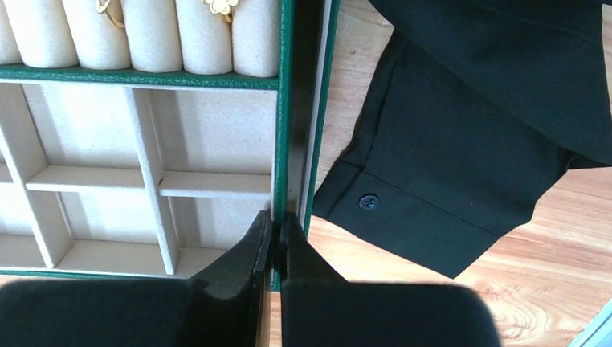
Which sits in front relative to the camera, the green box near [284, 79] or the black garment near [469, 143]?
green box
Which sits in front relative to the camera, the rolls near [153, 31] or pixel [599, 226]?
rolls near [153, 31]
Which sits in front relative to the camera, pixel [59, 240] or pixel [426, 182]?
pixel [59, 240]
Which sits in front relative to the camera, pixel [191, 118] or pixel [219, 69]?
pixel [219, 69]
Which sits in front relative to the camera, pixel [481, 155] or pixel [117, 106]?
pixel [117, 106]
